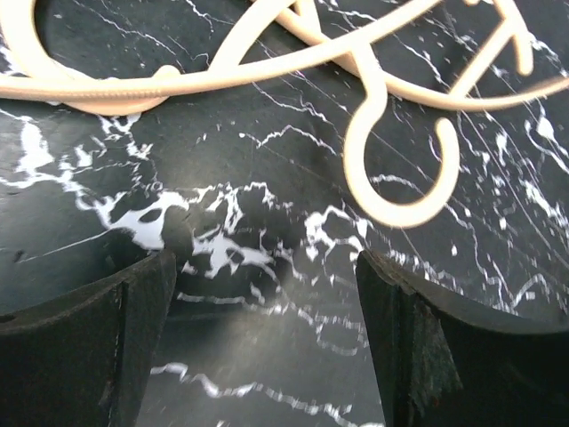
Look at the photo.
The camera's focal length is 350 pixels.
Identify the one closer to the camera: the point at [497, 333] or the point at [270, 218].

the point at [497, 333]

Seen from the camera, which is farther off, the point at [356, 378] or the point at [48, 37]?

the point at [356, 378]

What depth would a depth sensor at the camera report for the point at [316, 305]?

18.9 cm

